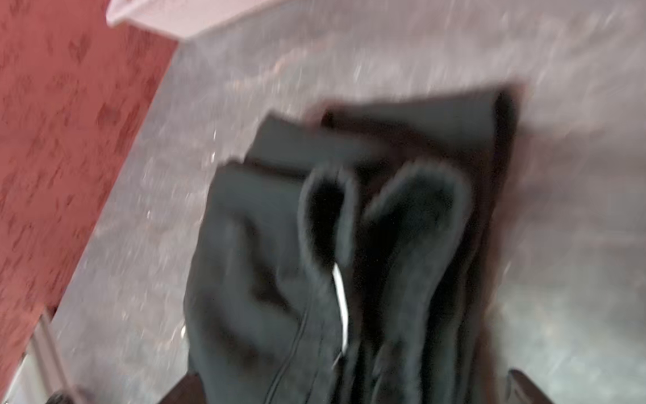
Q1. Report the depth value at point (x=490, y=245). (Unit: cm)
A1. 22.4cm.

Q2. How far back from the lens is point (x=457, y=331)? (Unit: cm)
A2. 19.6cm.

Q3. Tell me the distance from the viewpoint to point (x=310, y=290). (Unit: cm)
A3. 21.4cm.

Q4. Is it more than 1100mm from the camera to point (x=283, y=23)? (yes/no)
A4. No.

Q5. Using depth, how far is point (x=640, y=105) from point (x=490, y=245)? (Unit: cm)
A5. 10.5cm.

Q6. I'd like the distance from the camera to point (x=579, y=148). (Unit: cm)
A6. 20.6cm.

